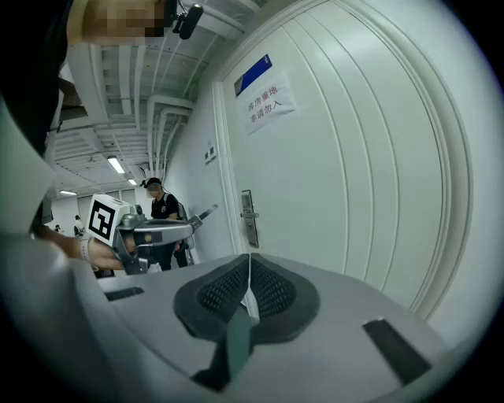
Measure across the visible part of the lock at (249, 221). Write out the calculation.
Real size ~ 33.2 cm
Edge pixels: (248, 189), (250, 245)
Size in pixels = sqrt((250 - 248)**2 + (245 - 189)**2) = 56 px
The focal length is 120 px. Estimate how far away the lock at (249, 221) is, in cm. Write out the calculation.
Depth = focal length * real size / size in pixels = 120 * 33.2 / 56 = 71.1 cm
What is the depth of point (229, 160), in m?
0.72
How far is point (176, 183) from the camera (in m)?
2.18
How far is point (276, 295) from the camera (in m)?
0.07
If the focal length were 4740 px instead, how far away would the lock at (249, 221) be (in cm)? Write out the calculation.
Depth = focal length * real size / size in pixels = 4740 * 33.2 / 56 = 2810.1 cm
